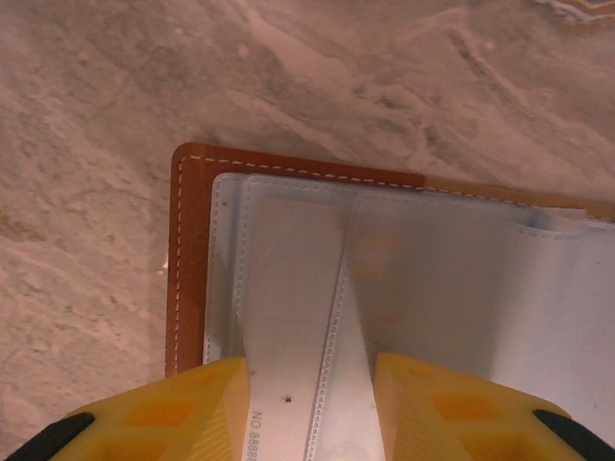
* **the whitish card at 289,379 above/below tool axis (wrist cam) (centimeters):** down 0.7
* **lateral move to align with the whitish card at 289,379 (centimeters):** left 0.6
